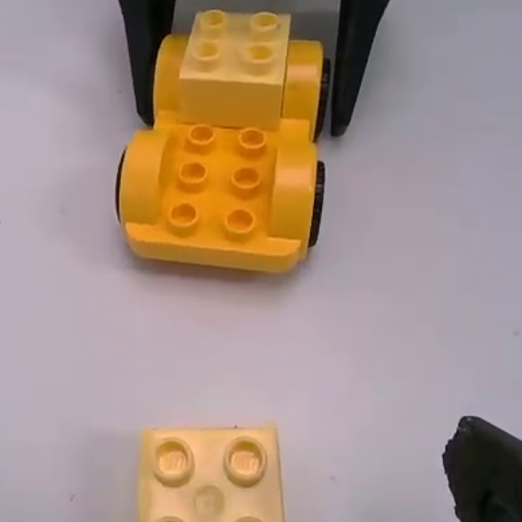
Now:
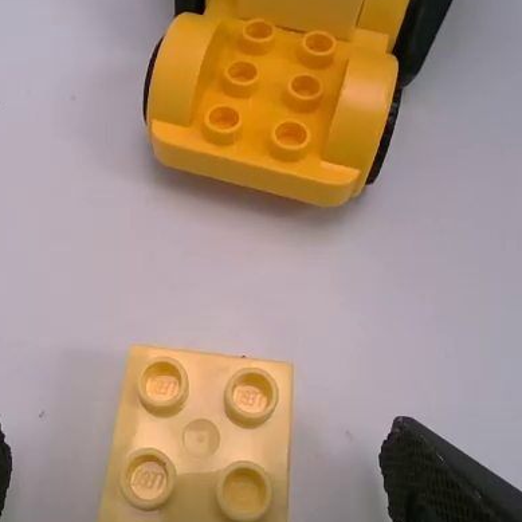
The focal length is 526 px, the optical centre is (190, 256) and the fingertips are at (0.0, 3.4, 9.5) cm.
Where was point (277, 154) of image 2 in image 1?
[231, 237]
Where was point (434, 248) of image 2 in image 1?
[379, 293]
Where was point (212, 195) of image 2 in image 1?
[184, 275]
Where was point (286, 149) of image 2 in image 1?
[237, 233]
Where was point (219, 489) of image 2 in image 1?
out of view
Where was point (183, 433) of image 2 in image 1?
[193, 499]
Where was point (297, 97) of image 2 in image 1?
[240, 187]
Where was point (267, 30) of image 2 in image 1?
[208, 132]
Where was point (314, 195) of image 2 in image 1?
[267, 265]
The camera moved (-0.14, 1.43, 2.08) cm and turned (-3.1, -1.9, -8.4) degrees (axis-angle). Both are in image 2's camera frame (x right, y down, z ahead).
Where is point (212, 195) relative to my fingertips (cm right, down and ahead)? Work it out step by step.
Same point in image 1: (184, 275)
Lens distortion: small
With the camera's turn undone = (184, 275) rotated by (3.1, 1.9, 8.4) degrees = (201, 247)
Disparity in y = 247 − 195 = 52 px
Pixels from centre = 247 − 256 = -9 px
Depth = (focal length × move down − pixels from centre × move ahead) ÷ disparity = (526 × 1.43 − (-9) × 2.08) ÷ 52 = (752.18 − (-18.72)) ÷ 52 = 770.9 ÷ 52 = 14.8 cm
Right of the camera = (x − centre x) × depth ÷ focal length = (212 − 190) × 14.8 ÷ 526 = 0.6 cm
Down from the camera = (y − centre y) × depth ÷ focal length = (195 − 256) × 14.8 ÷ 526 = -1.7 cm
From the fingertips = (right, down, depth) − fingertips = (0.6, -1.7, 14.8) − (0.0, 3.4, 9.5) = (0.6, -5.1, 5.3) cm
Between the fingers? no
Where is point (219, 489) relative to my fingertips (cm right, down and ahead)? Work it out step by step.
Same point in image 1: out of view, so can't triangulate
Depth ≈ 8.5 cm
Right of the camera = (x − centre x) × depth ÷ focal length = (219 − 190) × 8.5 ÷ 526 = 0.5 cm
Down from the camera = (y − centre y) × depth ÷ focal length = (489 − 256) × 8.5 ÷ 526 = 3.8 cm
From the fingertips = (right, down, depth) − fingertips = (0.5, 3.8, 8.5) − (0.0, 3.4, 9.5) = (0.5, 0.4, -1.0) cm
Between the fingers? yes
